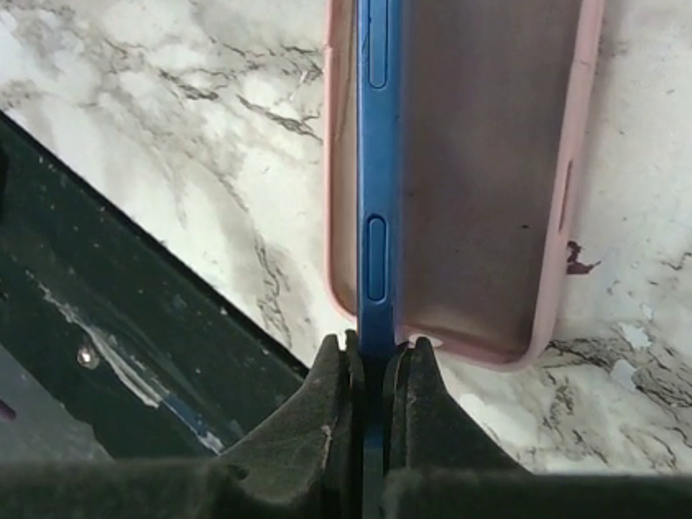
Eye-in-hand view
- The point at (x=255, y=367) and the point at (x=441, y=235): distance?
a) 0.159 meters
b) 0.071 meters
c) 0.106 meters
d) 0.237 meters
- c) 0.106 meters
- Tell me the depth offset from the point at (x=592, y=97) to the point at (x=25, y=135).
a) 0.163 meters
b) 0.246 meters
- a) 0.163 meters
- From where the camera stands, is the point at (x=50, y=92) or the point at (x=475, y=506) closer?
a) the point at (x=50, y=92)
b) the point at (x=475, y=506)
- b) the point at (x=475, y=506)
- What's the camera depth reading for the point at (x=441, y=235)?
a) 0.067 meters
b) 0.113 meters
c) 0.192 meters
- c) 0.192 meters
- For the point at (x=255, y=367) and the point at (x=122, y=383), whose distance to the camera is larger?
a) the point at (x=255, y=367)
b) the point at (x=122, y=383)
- b) the point at (x=122, y=383)
